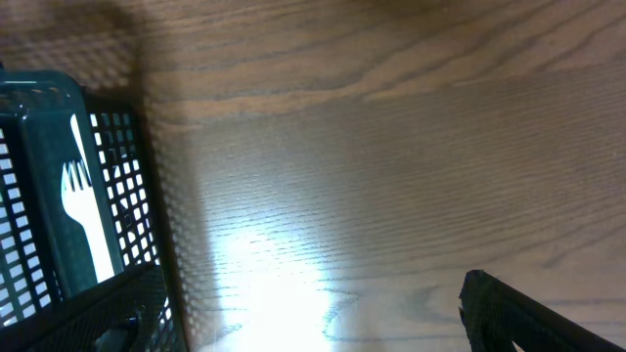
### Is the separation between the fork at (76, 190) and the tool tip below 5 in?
No.

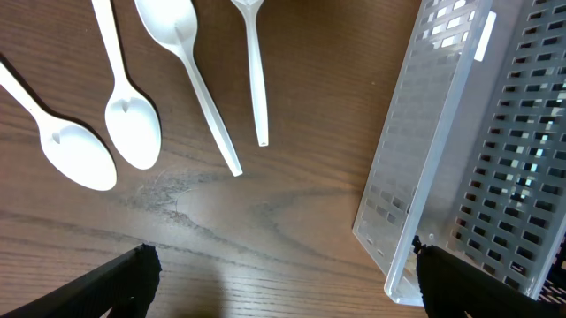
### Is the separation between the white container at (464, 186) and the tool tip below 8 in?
No.

